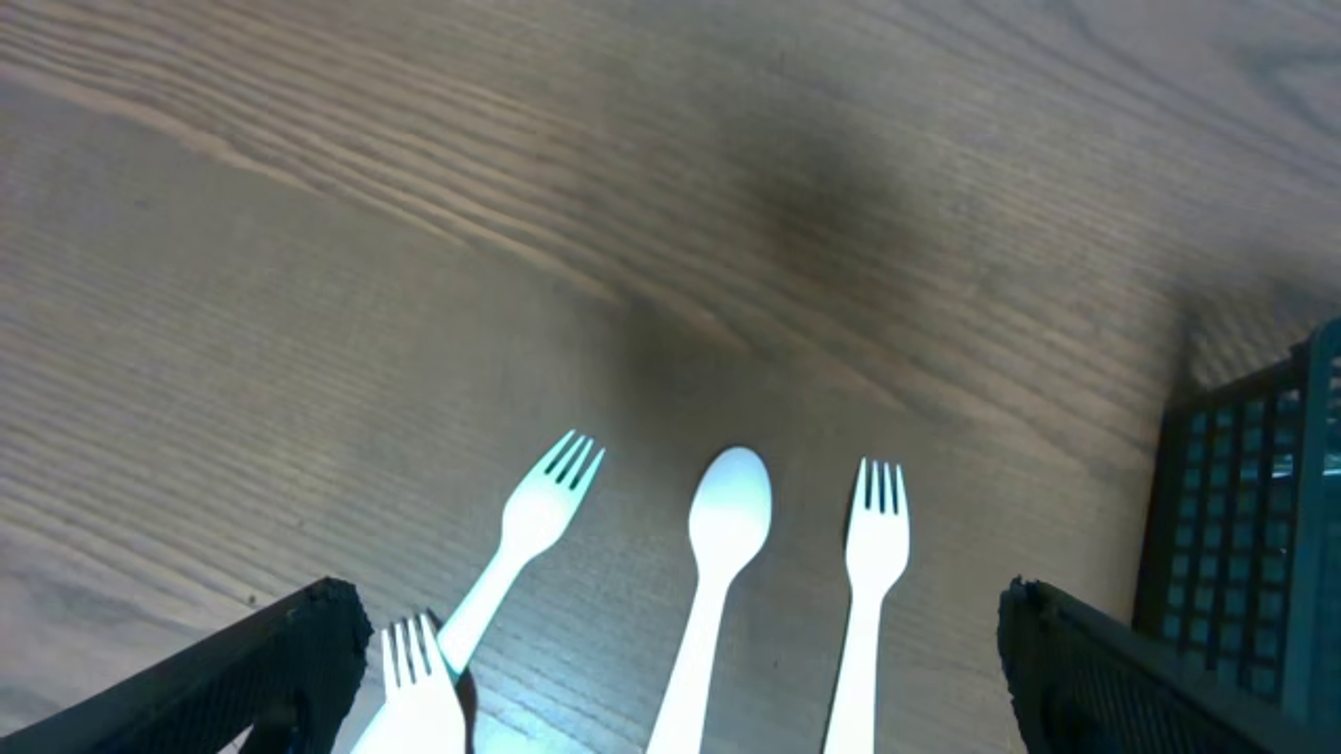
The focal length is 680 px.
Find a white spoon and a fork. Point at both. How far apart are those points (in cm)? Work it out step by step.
White spoon: at (734, 499), depth ≈ 28.4 cm
Fork: at (547, 495), depth ≈ 27.8 cm
Difference across the image ≈ 7.7 cm
Depth difference = 28.4 - 27.8 = 0.6 cm
Straight-line distance = sqrt(difference across the image^2 + depth difference^2) = sqrt(7.7^2 + 0.6^2) = 7.7 cm
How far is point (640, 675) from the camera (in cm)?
27.5
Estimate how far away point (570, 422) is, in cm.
29.8
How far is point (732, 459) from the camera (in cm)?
29.3
